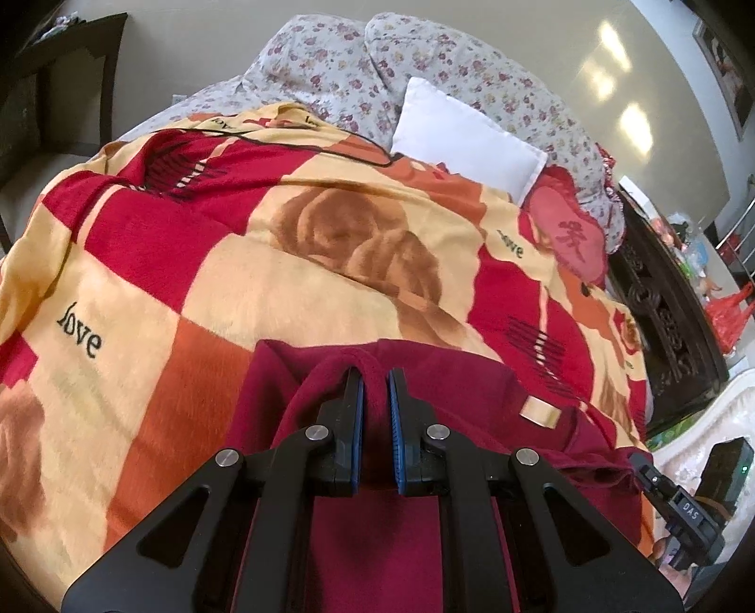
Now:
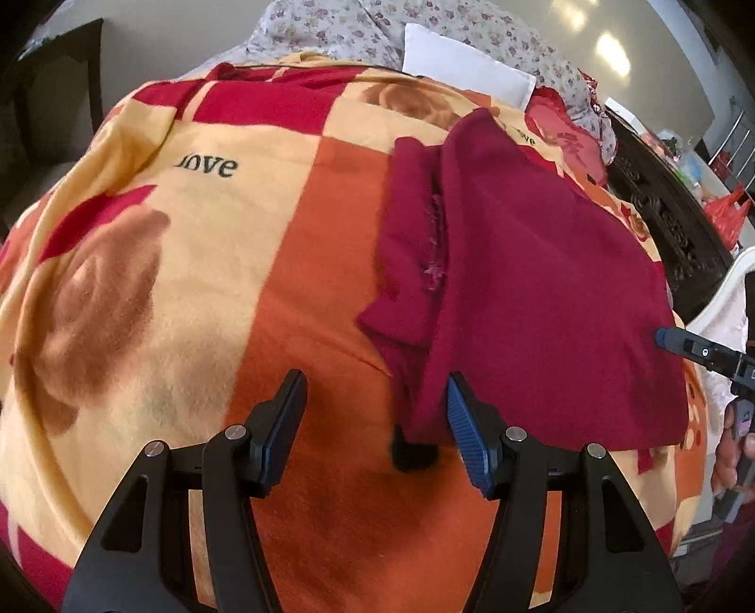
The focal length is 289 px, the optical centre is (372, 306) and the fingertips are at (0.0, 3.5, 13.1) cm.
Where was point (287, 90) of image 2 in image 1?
[180, 214]
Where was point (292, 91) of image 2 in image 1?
[185, 217]
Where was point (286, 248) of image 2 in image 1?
[128, 469]
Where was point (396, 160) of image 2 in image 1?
[252, 370]
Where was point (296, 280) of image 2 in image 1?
[134, 502]
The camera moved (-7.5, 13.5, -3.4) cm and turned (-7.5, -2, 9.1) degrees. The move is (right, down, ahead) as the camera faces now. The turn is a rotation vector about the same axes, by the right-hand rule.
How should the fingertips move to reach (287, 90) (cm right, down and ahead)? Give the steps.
Match in image 1: (180, 214)
Lens distortion: too large to triangulate
Depth by eye ≈ 19.4 cm
Right of the camera ≈ -7.6 cm
Down from the camera ≈ -19.1 cm
Offset = (right, down, depth) - fingertips = (-7.6, -19.1, 19.4) - (0.0, 3.5, 13.1) = (-7.6, -22.6, 6.3) cm
Would the fingertips close on that exact spot? no
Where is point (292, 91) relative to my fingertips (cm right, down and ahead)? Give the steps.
Match in image 1: (185, 217)
Lens distortion: too large to triangulate
Depth by eye ≈ 19.5 cm
Right of the camera ≈ -7.0 cm
Down from the camera ≈ -19.0 cm
Offset = (right, down, depth) - fingertips = (-7.0, -19.0, 19.5) - (0.0, 3.5, 13.1) = (-7.0, -22.5, 6.4) cm
Would the fingertips close on that exact spot? no
